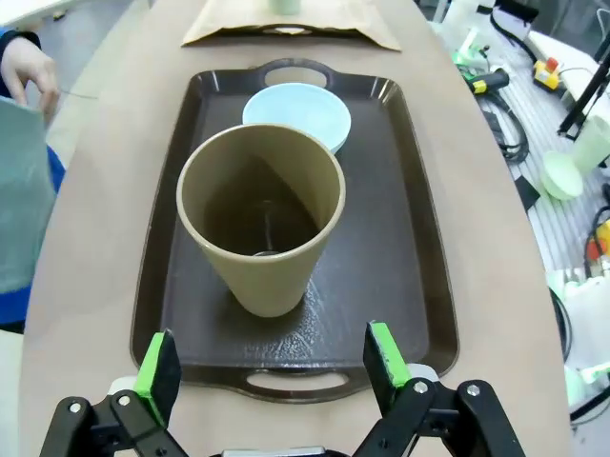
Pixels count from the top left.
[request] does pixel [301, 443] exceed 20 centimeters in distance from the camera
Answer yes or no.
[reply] yes
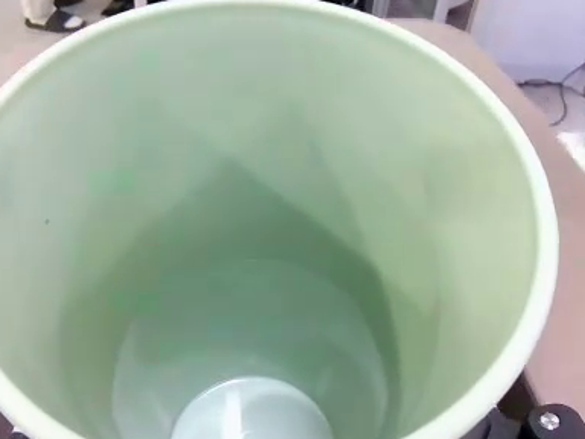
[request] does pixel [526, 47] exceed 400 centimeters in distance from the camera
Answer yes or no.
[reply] no
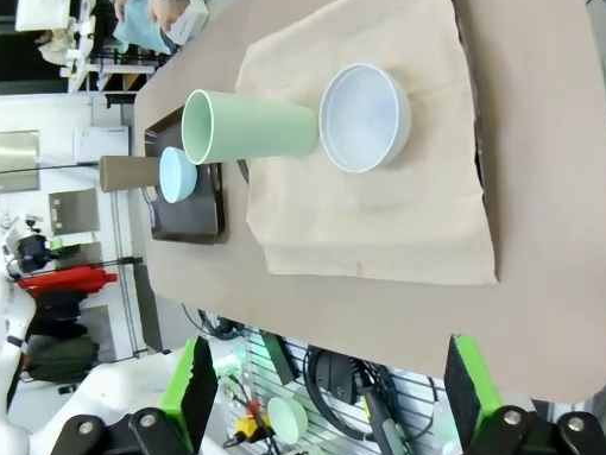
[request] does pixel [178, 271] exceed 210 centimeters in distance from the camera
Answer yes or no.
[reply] no
